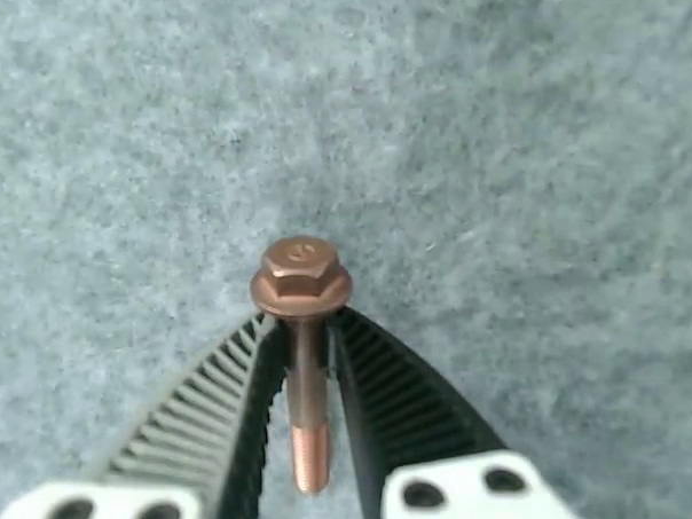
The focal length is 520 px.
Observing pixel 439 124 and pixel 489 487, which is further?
pixel 439 124

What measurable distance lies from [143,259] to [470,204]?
8.8cm

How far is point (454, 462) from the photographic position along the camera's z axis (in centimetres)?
7.8

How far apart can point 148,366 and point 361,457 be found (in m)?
0.079

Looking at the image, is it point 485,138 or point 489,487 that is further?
point 485,138

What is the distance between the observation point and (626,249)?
132 mm

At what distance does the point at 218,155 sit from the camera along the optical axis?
0.136 meters

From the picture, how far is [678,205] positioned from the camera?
5.10 inches

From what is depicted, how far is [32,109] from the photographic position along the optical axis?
0.452 feet

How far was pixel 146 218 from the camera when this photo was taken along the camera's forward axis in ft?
0.457

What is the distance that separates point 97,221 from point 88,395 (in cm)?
4.9

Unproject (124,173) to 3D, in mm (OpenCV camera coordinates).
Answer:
(-59, -23, 138)

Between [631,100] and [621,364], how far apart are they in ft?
0.221

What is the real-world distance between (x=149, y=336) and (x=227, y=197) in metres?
0.044

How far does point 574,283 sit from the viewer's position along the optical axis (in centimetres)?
13.4

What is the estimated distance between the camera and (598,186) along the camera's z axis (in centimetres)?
13.0

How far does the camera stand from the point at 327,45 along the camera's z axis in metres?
0.130

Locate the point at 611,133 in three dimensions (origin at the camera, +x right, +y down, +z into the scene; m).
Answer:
(0.065, -0.031, 0.127)

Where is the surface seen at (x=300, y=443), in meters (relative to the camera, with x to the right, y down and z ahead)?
(-0.012, 0.047, 0.132)

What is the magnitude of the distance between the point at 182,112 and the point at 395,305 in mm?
75

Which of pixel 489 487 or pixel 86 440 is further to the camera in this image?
pixel 86 440
